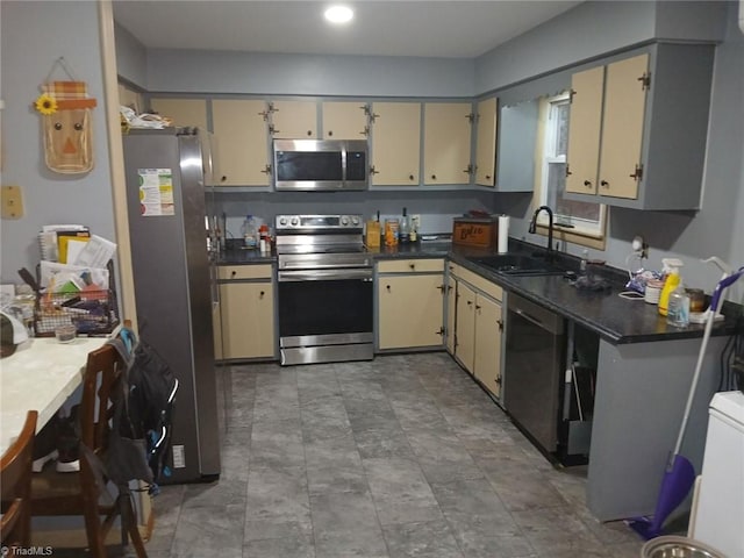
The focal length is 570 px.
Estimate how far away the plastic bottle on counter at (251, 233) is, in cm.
486.9
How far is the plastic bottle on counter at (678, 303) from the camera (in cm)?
255.5
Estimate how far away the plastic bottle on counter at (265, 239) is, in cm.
473.2
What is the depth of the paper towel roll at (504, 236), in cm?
442.6
